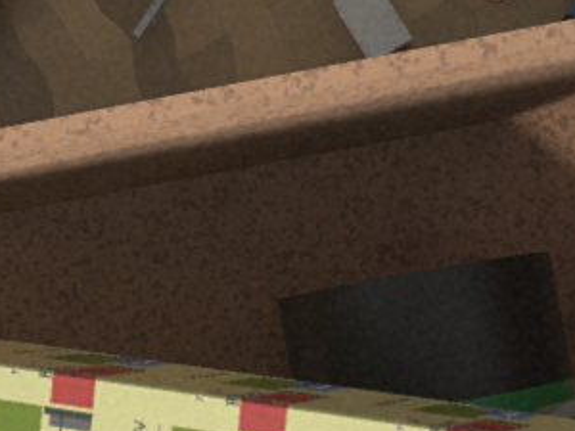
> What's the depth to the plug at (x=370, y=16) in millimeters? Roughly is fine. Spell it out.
six hundred sixty-six millimetres
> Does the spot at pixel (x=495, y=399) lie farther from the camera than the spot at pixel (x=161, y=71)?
no
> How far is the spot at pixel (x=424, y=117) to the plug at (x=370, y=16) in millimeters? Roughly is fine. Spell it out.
sixty millimetres
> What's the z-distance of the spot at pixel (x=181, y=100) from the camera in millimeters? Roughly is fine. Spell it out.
five hundred fourteen millimetres
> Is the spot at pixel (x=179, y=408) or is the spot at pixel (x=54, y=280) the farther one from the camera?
the spot at pixel (x=54, y=280)
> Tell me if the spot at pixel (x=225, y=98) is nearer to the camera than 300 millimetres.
no
